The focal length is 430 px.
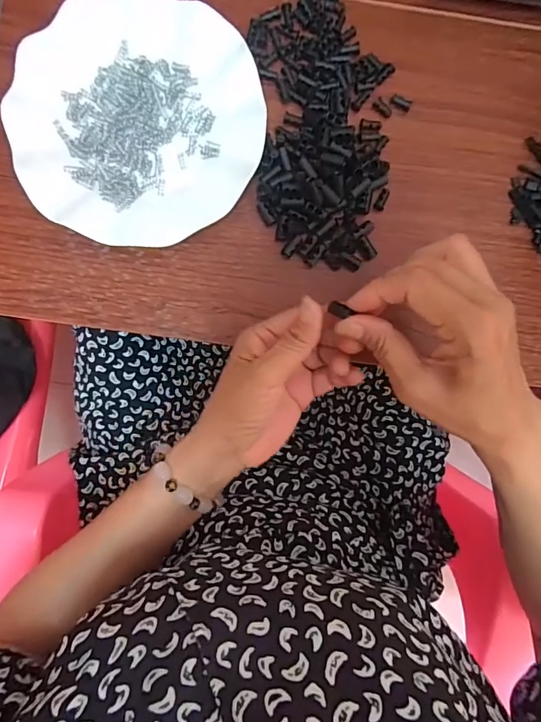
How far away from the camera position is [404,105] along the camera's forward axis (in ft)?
1.14

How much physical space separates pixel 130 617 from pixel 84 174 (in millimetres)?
301

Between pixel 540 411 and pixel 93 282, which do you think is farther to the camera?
pixel 93 282

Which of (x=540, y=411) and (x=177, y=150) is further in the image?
(x=177, y=150)

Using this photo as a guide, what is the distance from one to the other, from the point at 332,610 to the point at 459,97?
38.5 cm

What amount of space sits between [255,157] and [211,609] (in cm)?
29.8

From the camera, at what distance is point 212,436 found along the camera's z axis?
28.5cm

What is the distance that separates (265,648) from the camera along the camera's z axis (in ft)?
0.69

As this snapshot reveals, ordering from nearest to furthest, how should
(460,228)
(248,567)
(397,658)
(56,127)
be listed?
(397,658) < (248,567) < (56,127) < (460,228)

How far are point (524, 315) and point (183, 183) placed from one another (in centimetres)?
29.7

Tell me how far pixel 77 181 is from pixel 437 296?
0.27 metres

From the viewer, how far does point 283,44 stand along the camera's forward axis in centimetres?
33.8

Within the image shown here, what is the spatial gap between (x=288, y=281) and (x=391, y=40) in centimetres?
20.8

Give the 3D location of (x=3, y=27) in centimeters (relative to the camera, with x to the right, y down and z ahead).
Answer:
(-21.2, -26.4, 33.4)

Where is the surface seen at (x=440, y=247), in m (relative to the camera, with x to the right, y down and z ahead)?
(0.101, -0.068, 0.259)

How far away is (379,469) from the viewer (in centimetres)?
45.5

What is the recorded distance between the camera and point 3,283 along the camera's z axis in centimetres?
34.0

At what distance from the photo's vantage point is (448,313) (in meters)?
0.23

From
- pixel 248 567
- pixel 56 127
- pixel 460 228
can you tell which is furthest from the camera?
pixel 460 228

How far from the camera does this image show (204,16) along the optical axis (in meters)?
0.32

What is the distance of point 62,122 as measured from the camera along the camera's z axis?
324mm

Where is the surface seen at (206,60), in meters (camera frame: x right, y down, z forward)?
(-0.049, -0.231, 0.327)

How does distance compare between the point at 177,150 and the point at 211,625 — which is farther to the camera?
the point at 177,150
